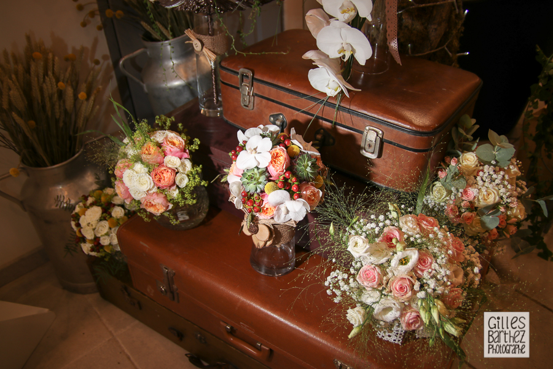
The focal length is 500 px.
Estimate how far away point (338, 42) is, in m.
0.881
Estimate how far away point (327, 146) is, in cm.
102.1
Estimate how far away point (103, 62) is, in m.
1.397
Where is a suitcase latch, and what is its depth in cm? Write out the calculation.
Location: (246, 88)
Edges: (244, 68), (248, 109)
Size in the image = √((248 - 244)² + (109 - 68)²) = 41 px
Physical size ≈ 8.8 cm
Depth = focal length · physical size / size in the image = 500 · 8.8 / 41 = 107.3 cm
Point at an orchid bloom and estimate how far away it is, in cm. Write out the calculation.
Location: (327, 74)
Edges: (307, 51), (348, 96)
Size in the image = √((348 - 307)² + (96 - 51)²) = 61 px
Physical size ≈ 11.1 cm
Depth = focal length · physical size / size in the image = 500 · 11.1 / 61 = 91.0 cm
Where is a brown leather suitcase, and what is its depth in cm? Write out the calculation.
Location: (362, 118)
Edges: (222, 81), (450, 129)
Size in the image = √((450 - 222)² + (129 - 81)²) = 233 px
Physical size ≈ 46.2 cm
Depth = focal length · physical size / size in the image = 500 · 46.2 / 233 = 99.1 cm
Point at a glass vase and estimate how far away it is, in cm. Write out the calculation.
Location: (207, 64)
Edges: (209, 14), (211, 116)
Size in the image = √((211 - 209)² + (116 - 14)²) = 102 px
Physical size ≈ 24.4 cm
Depth = focal length · physical size / size in the image = 500 · 24.4 / 102 = 119.6 cm
